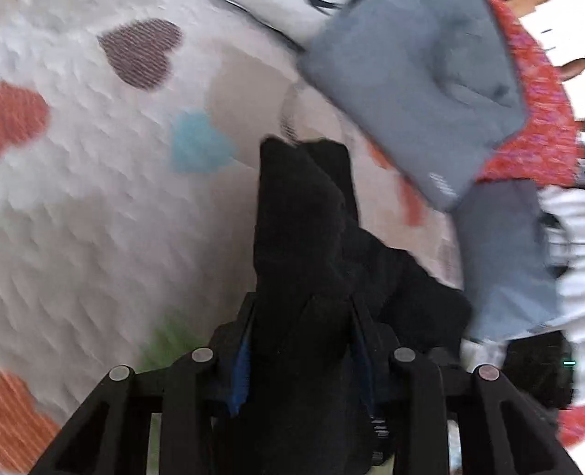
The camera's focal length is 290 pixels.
> How do the smaller grey bag at (501,261) and the heart-patterned quilt at (75,201) compare, which is closer to the camera?
the heart-patterned quilt
> Estimate the distance from the camera to the point at (210,171).
around 0.188 m
> How far does the large grey laptop bag at (418,90) lie from the point of view of this shot?
around 0.310 m
> Looking at this photo, what's the depth of the black pants at (302,215)?
around 0.129 m
